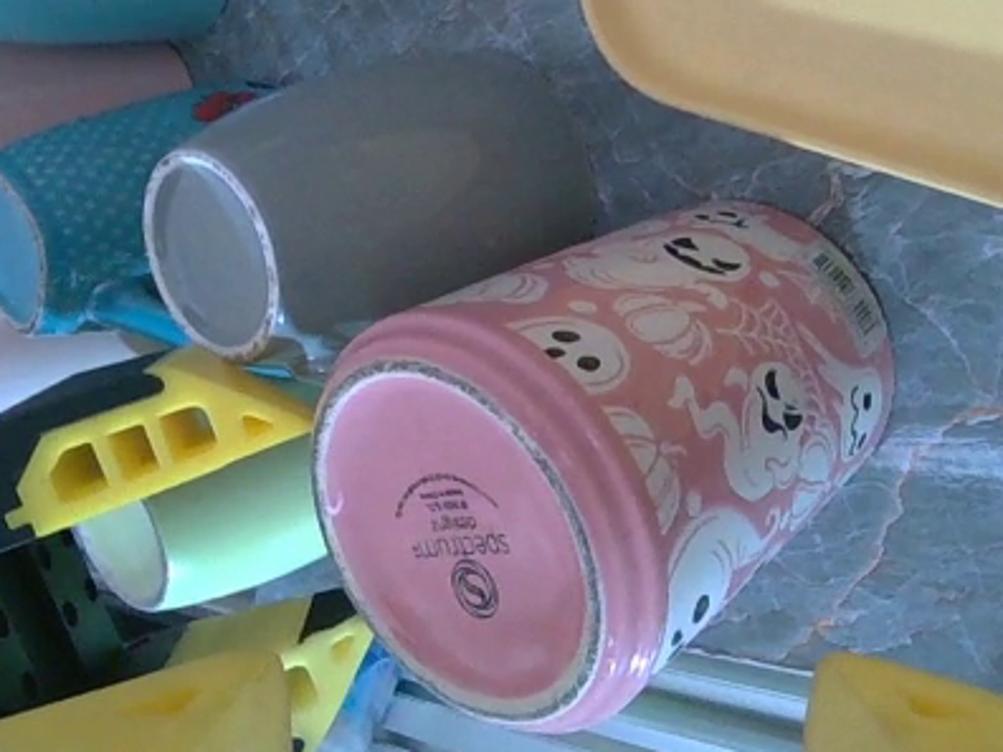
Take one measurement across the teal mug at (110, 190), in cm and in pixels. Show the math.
Actual size ≈ 6.9 cm
Opposite edges: (100, 325), (116, 110)
Size in the image = √((116 − 100)² + (325 − 110)²) = 216 px
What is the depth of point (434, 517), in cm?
19.1
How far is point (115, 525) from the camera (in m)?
0.300
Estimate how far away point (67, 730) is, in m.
0.073
